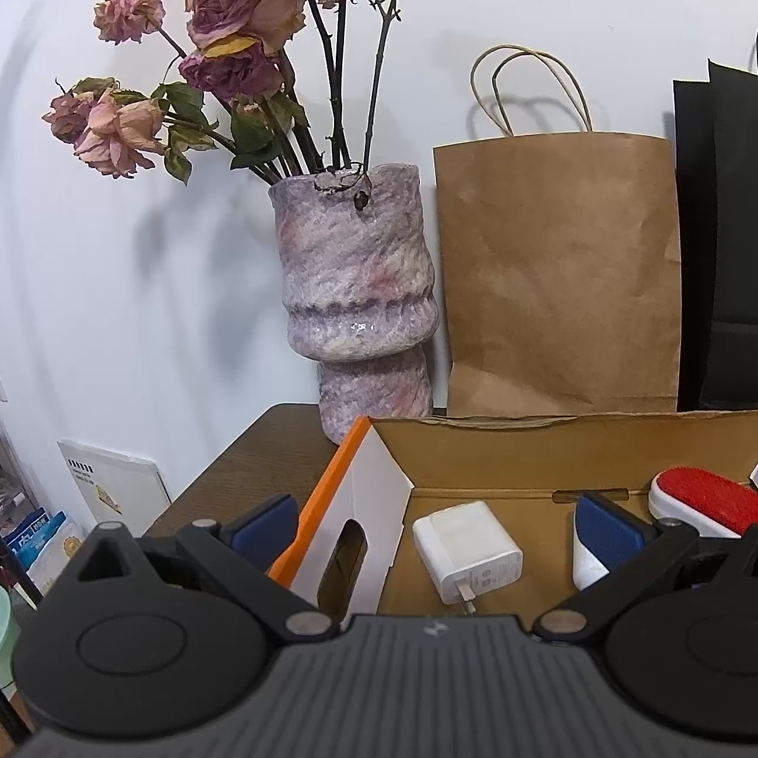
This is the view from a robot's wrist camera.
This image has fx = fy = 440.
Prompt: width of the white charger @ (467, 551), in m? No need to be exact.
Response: roughly 0.05 m

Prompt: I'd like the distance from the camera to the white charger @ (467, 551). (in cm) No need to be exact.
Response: roughly 23 cm

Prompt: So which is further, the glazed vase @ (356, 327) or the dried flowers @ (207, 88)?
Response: the glazed vase

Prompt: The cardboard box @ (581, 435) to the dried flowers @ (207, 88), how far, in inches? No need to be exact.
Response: roughly 13 in

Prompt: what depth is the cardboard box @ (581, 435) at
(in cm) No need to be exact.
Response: roughly 29 cm

